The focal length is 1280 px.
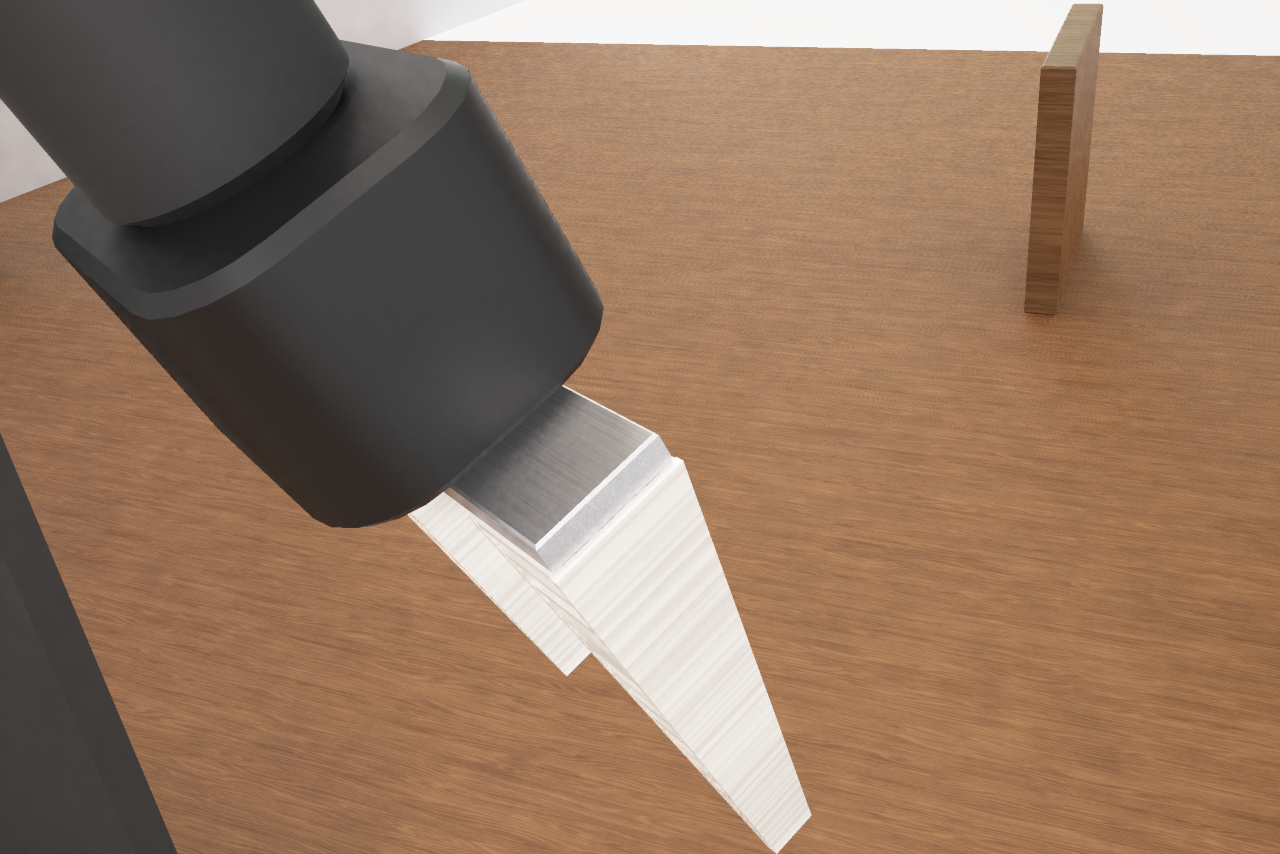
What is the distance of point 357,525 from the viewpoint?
0.619ft

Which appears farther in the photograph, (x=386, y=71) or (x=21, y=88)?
(x=386, y=71)

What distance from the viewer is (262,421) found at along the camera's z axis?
0.578ft

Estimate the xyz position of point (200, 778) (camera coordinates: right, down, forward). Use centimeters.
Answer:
(-59.1, 47.3, 172.2)

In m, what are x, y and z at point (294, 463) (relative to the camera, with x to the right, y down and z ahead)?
(-0.049, 0.005, 0.182)

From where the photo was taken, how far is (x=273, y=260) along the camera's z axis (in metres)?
0.16

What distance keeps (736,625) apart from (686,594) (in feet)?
0.06

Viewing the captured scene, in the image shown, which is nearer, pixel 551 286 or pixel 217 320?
pixel 217 320

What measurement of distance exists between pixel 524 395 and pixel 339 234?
3.9 centimetres

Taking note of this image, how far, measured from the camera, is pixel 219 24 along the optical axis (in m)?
0.17

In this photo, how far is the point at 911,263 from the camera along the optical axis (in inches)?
112.80

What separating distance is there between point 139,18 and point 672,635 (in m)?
0.12

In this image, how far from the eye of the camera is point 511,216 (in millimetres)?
182

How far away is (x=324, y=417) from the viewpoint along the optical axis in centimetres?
17.5

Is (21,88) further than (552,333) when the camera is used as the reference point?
No

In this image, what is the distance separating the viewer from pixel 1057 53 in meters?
2.41

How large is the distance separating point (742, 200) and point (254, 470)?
1.48 meters

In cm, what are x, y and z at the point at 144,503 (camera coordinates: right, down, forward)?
(-89.8, 13.9, 232.0)

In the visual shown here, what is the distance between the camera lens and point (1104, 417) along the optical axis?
226.0cm

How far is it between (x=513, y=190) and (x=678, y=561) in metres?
0.06

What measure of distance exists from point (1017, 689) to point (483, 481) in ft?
5.43
